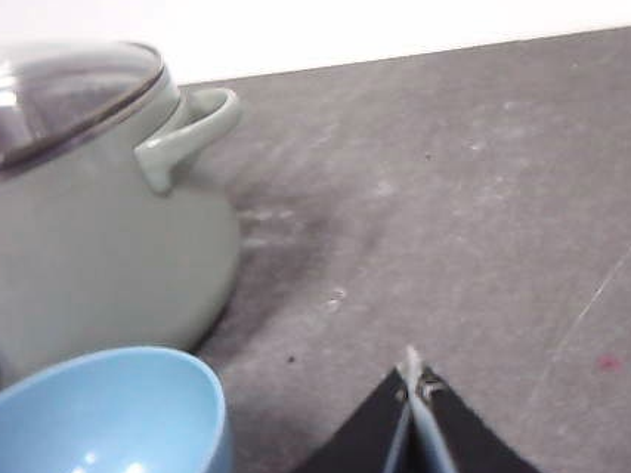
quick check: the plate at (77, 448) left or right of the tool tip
Left.

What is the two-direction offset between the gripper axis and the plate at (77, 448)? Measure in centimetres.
Left: 14 cm, then down: 11 cm.

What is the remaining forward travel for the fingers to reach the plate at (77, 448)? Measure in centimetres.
Approx. 12 cm.

